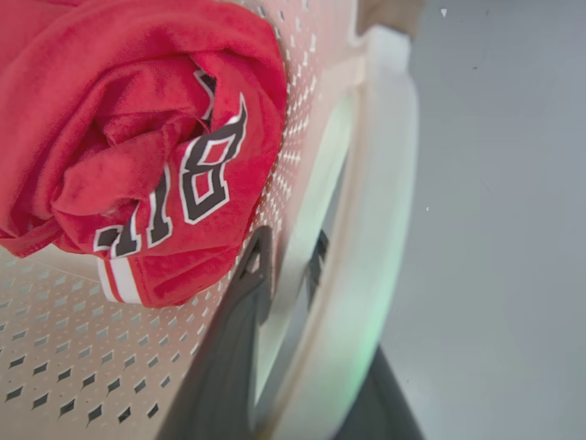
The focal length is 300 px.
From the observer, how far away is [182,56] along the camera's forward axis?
151 mm

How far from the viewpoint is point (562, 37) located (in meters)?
0.301

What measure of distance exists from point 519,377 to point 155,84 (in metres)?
0.406

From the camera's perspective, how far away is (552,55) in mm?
307

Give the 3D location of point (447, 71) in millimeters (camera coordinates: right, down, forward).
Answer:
(159, -152, 312)

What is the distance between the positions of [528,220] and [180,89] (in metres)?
0.384

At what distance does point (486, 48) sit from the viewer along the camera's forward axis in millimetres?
305

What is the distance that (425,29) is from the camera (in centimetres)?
29.7

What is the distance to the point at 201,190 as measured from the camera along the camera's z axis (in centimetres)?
16.1

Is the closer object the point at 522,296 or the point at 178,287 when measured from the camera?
the point at 178,287

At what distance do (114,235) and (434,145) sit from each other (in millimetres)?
319

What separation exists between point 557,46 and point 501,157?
0.394 feet

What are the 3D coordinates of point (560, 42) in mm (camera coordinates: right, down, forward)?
(273, -181, 303)

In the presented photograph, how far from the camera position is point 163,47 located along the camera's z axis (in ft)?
0.469

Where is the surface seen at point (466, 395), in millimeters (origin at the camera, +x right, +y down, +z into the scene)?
(168, 170, 295)

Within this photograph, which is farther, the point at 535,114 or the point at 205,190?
the point at 535,114

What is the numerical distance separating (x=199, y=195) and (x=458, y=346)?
0.284 m

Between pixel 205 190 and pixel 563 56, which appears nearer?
pixel 205 190

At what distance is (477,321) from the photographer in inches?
11.74

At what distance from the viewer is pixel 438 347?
29.3 cm

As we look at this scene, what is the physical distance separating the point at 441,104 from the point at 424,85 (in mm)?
28
